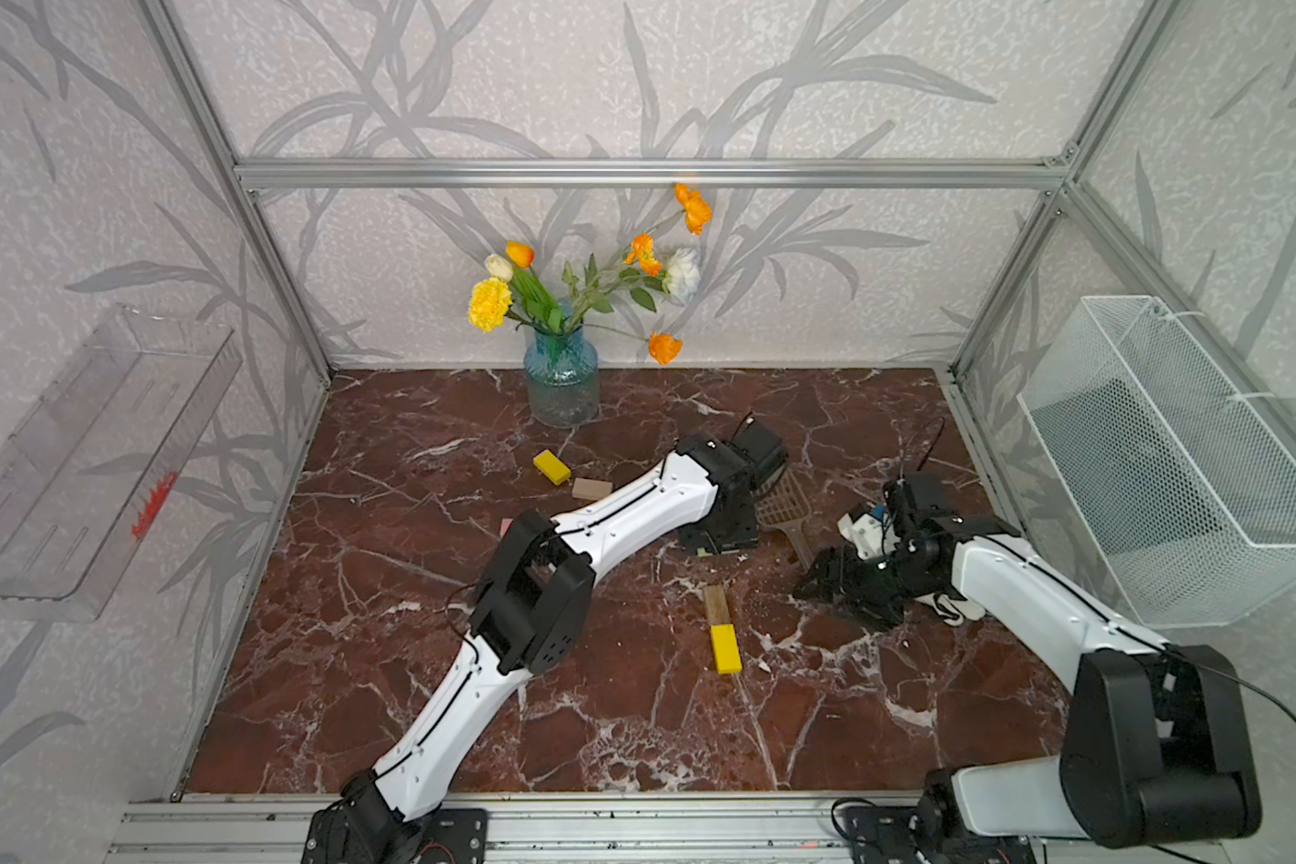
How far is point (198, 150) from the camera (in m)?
0.909
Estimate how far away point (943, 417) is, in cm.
117.0
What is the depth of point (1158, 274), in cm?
82.1
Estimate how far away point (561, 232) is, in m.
1.067
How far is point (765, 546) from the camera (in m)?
1.002
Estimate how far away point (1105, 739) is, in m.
0.436
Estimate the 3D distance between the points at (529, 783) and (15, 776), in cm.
50.5
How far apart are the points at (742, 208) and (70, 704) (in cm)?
104.8
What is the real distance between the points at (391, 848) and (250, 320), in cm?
77.7
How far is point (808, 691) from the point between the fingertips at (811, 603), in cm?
11.4
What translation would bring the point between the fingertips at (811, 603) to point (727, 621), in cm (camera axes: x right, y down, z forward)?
-10.2, 3.5, 4.0
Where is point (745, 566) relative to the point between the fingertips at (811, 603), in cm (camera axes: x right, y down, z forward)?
-6.3, -2.4, 11.2
